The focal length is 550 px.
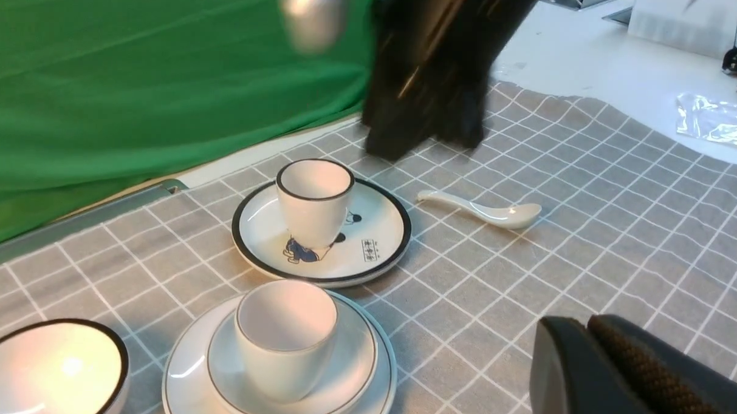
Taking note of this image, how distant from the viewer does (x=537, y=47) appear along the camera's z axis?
3.679 feet

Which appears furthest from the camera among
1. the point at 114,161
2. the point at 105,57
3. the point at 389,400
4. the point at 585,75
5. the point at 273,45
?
the point at 585,75

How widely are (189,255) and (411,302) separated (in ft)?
0.752

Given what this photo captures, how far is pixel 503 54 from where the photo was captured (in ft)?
3.528

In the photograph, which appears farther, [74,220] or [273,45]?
[273,45]

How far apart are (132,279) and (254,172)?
215 millimetres

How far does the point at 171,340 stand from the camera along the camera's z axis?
1.537 ft

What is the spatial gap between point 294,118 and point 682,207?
51.8 cm

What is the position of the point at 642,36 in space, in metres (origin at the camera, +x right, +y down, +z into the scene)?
(0.602, -0.376, 1.222)

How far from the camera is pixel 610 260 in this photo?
595mm

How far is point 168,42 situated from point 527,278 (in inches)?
18.09

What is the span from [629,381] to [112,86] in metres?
0.600

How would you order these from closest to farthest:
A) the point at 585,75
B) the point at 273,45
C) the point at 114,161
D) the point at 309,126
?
1. the point at 114,161
2. the point at 273,45
3. the point at 309,126
4. the point at 585,75

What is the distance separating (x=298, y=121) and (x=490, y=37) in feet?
1.749

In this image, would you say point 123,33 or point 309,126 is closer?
point 123,33

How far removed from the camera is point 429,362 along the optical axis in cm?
46.8

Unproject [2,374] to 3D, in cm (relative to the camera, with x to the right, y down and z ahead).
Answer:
(-26.0, 11.9, 38.6)

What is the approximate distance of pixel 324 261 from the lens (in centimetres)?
55.6

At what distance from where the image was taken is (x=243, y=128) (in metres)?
0.722

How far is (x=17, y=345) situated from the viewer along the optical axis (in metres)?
0.398

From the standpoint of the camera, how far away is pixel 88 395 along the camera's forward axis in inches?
15.44

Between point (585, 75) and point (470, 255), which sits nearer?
point (470, 255)

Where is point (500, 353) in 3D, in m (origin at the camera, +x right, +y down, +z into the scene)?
(0.116, 0.129, 0.482)
